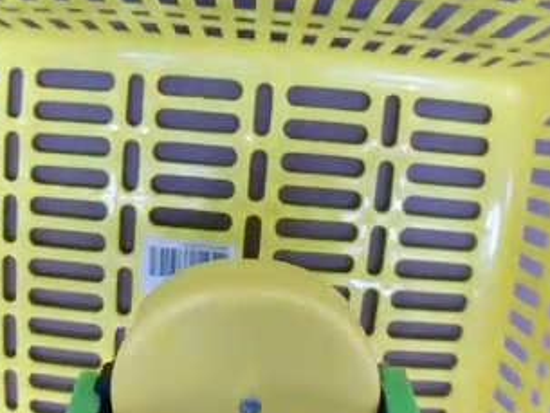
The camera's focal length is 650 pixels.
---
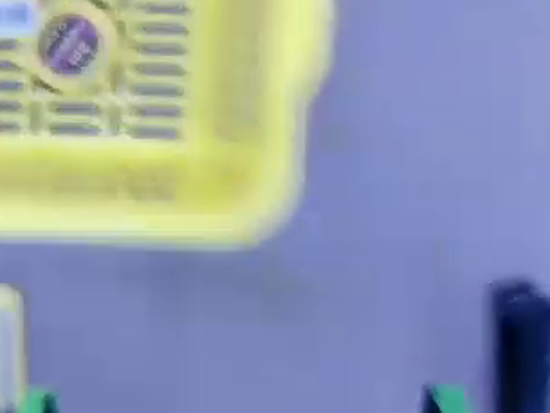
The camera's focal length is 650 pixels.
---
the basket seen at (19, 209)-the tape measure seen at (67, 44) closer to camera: the basket
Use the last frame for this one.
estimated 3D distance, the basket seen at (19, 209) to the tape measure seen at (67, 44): 0.189 meters
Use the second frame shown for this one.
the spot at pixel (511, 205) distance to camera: 0.446 meters
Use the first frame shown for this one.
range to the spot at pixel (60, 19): 0.226 meters
